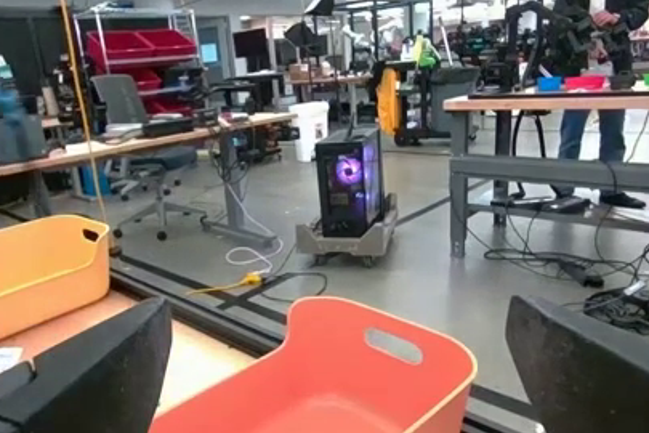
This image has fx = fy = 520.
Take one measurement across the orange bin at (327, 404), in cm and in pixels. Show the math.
Actual size ≈ 16.4 cm
Edges: (180, 404), (465, 404)
Apparent size = 465 - 180 = 285 px
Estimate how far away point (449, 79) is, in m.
3.689
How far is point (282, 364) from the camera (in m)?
0.367
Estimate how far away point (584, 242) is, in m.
2.532
